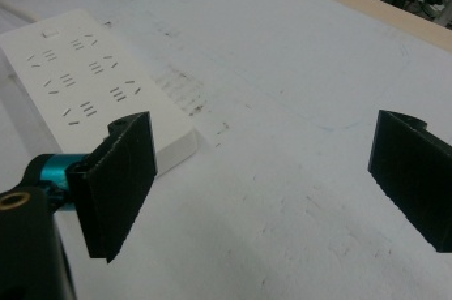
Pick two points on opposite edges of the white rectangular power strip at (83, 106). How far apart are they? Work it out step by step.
Actual size ≈ 9.1 cm
Opposite edges: (54, 134), (132, 60)
Size in the image = sqrt((132 - 54)^2 + (134 - 60)^2) = 108 px
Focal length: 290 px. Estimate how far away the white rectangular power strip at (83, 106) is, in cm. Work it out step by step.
Distance from the camera = focal length * actual size / size in the image = 290 * 9.1 / 108 = 24.4 cm
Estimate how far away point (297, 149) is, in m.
0.24
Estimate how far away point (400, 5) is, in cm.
151.1
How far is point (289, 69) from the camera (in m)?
0.29
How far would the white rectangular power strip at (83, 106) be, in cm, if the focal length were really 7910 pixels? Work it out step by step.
Distance from the camera = focal length * actual size / size in the image = 7910 * 9.1 / 108 = 666.5 cm
